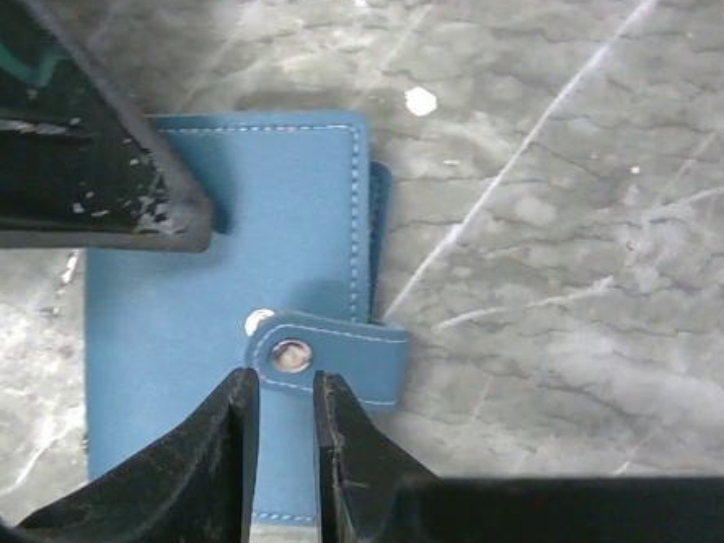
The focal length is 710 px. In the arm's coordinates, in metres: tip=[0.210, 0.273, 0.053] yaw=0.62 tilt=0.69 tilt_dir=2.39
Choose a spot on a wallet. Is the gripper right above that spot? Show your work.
Wallet: at (258, 304)
Spot straight below the gripper: (308, 354)
Error right in the picture: about -0.013 m
Error up in the picture: about 0.011 m
Picture right, in the arm's axes = (cos(yaw), sin(yaw)) = (cos(0.62), sin(0.62)) = (0.814, 0.581)
Picture up, in the arm's axes = (-sin(yaw), cos(yaw)) = (-0.581, 0.814)
Move = error right * picture right + error up * picture up = -0.013 * (0.814, 0.581) + 0.011 * (-0.581, 0.814) = (-0.017, 0.001) m
New position = tip + move = (0.210, 0.273) + (-0.017, 0.001) = (0.193, 0.274) m
Distance to move = sqrt((-0.017)^2 + 0.001^2) = 0.017 m
Lined up (within 0.02 m)? 0.017 < 0.02, so yes
